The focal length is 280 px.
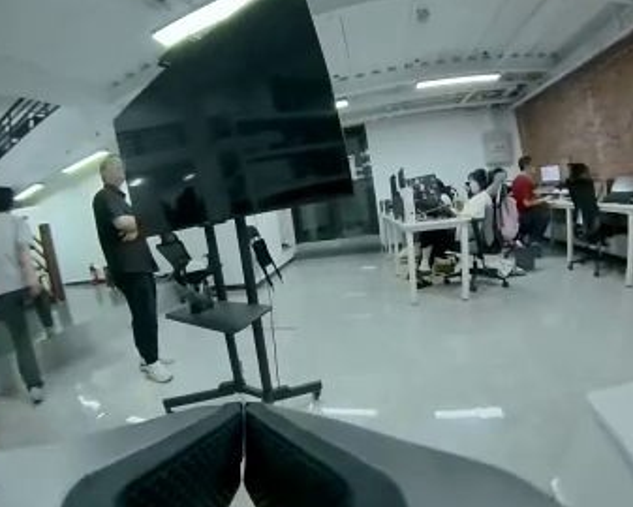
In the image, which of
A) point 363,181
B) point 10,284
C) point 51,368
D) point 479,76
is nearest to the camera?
point 10,284

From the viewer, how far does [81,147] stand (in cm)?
348.0

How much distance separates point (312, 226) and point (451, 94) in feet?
12.285

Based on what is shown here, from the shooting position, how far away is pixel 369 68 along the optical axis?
369.8cm

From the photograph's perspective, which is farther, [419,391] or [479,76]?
[479,76]

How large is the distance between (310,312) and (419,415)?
166.2 centimetres

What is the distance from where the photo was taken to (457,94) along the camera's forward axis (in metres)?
4.790

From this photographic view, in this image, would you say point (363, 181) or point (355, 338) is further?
point (363, 181)

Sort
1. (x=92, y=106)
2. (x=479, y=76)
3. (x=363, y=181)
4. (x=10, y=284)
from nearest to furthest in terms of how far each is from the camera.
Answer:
(x=10, y=284) → (x=92, y=106) → (x=479, y=76) → (x=363, y=181)

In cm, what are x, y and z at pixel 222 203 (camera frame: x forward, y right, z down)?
(99.6, -34.1, -18.7)

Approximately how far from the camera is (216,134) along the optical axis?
3.038 feet

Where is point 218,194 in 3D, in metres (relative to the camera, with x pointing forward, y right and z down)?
(0.992, -0.355, -0.223)

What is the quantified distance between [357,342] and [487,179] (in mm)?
2135

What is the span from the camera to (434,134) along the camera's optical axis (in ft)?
17.256

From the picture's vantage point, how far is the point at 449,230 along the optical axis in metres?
3.002

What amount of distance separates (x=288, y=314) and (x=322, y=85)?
2321 millimetres

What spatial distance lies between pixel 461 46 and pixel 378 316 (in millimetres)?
3604

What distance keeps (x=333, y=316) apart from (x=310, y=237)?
12.417 feet

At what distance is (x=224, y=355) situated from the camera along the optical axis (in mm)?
1956

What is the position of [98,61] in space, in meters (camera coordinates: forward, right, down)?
(1.901, -1.970, -1.925)

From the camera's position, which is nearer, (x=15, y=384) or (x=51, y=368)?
(x=15, y=384)

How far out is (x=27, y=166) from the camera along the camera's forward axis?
328.6cm

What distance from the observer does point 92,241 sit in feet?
13.481
